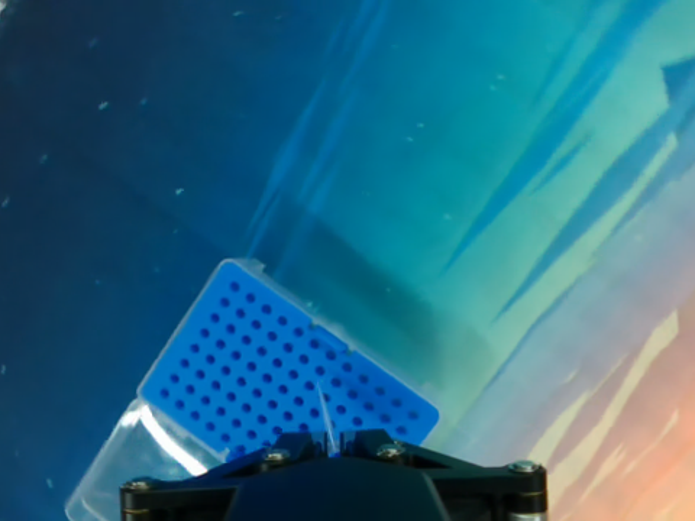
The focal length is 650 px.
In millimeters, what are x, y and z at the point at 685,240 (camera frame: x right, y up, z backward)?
(154, 9, -300)

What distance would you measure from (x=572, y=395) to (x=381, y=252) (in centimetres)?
11.4

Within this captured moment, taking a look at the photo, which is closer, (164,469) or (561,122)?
(561,122)

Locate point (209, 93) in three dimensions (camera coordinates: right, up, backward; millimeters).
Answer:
(-69, 84, -329)

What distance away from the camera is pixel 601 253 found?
1.005ft

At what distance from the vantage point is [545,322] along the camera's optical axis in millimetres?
312

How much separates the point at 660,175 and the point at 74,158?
0.289m

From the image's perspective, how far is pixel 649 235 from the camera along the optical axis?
0.303 meters

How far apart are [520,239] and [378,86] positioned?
0.100m

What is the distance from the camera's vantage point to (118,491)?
35.1cm

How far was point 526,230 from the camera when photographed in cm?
31.0

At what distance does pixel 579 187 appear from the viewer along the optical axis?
306mm

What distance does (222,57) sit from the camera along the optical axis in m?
0.327

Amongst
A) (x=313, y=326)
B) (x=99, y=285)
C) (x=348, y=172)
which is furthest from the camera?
(x=99, y=285)

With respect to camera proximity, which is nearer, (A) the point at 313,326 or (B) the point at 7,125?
(A) the point at 313,326

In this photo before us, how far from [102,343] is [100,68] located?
0.143m

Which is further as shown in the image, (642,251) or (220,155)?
(220,155)

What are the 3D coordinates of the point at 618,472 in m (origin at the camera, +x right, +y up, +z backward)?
(0.129, -0.101, -0.312)

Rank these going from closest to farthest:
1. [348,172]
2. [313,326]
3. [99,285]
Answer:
[313,326], [348,172], [99,285]

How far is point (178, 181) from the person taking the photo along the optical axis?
1.099ft

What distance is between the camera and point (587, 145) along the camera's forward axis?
30.4 centimetres

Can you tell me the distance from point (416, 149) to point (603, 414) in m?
0.154

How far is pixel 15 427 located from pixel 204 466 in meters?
0.111
